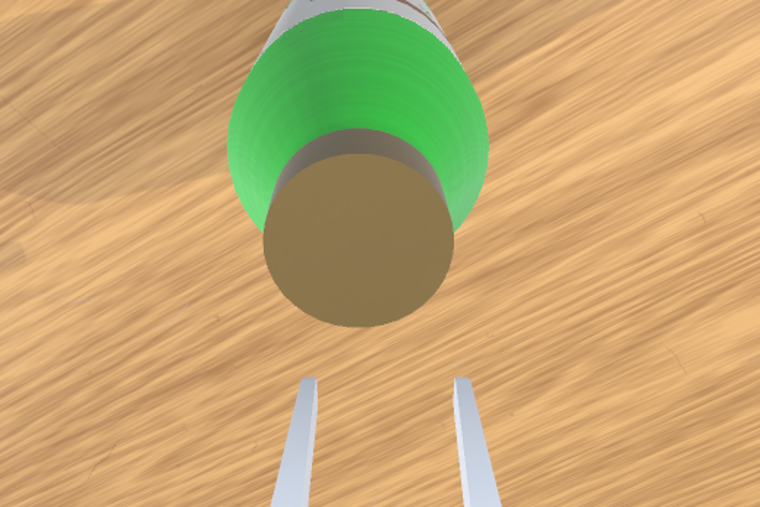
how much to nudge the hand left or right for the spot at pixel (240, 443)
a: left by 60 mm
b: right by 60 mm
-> a
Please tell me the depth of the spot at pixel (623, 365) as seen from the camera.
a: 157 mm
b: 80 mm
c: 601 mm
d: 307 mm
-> d
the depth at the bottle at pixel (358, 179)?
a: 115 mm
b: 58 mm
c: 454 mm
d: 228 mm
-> a
